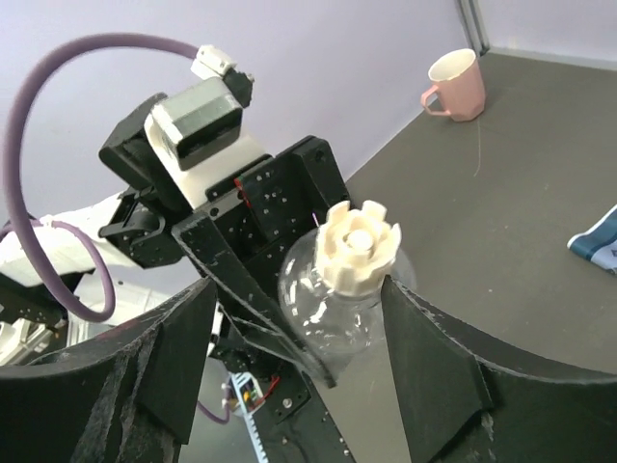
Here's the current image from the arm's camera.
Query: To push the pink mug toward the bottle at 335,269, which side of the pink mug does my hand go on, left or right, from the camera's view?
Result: Right.
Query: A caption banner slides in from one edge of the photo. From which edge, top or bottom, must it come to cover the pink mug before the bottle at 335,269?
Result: Top.
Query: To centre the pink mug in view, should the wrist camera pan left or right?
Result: Right.
